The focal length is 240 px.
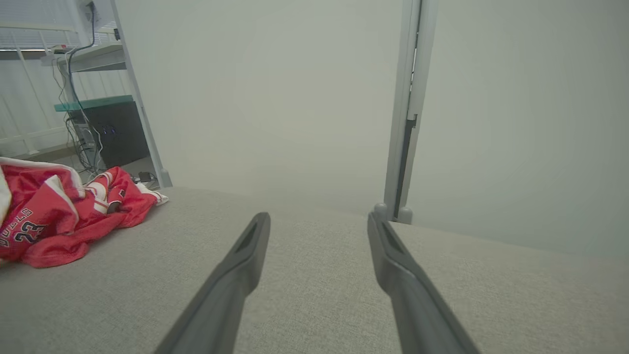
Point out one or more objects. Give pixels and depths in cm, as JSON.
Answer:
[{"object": "garment", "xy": [59, 212], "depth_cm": 33.6}]

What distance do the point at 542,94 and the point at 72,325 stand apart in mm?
851

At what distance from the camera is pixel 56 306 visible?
0.27m

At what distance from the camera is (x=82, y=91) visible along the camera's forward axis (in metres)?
2.05

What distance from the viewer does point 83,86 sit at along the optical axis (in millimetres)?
2065

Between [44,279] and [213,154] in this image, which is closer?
[44,279]

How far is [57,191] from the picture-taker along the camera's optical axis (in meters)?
0.35

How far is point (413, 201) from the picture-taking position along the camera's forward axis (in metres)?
0.70

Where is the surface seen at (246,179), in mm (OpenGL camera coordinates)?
(-258, 66, -928)

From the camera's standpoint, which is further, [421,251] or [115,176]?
[115,176]

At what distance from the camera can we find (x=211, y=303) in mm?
65

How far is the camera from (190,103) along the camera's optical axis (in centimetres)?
87.7

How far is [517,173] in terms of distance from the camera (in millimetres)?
565

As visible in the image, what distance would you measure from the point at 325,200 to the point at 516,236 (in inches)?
21.27

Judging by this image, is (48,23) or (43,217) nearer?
(43,217)

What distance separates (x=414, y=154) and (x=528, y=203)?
297 mm

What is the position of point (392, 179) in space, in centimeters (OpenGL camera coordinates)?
(23.0, 5.2, -70.6)

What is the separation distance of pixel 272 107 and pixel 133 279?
1.980ft
